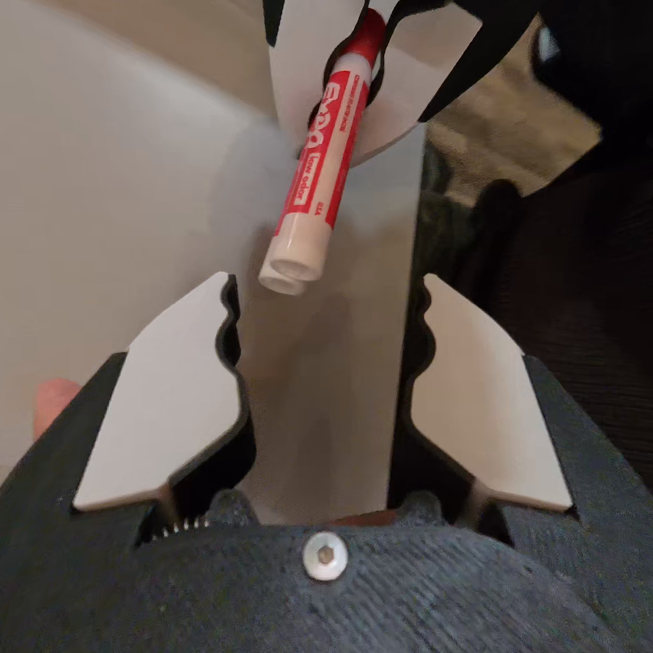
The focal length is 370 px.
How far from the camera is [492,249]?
30.0 centimetres

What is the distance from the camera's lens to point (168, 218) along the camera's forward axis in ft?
0.628

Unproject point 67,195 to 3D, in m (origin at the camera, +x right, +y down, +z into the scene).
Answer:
(-0.124, -0.064, 0.175)

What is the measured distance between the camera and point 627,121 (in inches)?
10.87

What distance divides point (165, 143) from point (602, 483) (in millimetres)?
227

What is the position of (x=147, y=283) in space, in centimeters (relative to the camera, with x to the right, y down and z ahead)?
(-8.9, -2.2, 18.3)

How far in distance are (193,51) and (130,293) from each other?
0.151m

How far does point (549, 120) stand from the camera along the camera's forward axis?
61.32 inches

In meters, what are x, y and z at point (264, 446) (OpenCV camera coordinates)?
(-0.032, 0.060, 0.193)

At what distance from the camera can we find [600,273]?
0.776 ft

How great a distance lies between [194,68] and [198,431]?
22.6 cm

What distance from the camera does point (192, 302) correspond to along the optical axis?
4.28 inches

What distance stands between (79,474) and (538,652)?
0.233 feet

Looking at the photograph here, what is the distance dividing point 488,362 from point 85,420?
8.8cm

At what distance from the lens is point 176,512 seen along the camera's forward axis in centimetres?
6.6

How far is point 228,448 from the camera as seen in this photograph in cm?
7.1

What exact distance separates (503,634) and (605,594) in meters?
0.018

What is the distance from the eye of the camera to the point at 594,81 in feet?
0.834
